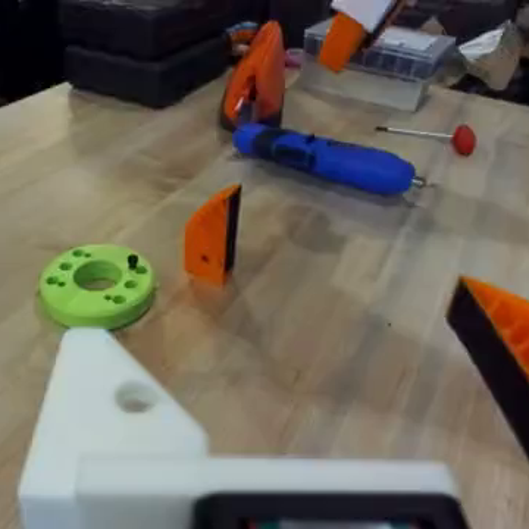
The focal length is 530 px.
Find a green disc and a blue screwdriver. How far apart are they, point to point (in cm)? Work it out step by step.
Green disc: pixel (96, 281), depth: about 44.3 cm
Blue screwdriver: pixel (357, 166), depth: about 56.6 cm
Offset across the image: about 27.8 cm
Depth offset = 56.6 - 44.3 = 12.3 cm
Straight-line distance = sqrt(offset across the image^2 + depth offset^2) = sqrt(27.8^2 + 12.3^2) = 30.4 cm
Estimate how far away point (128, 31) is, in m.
0.704
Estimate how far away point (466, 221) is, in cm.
55.1
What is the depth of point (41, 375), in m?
0.364
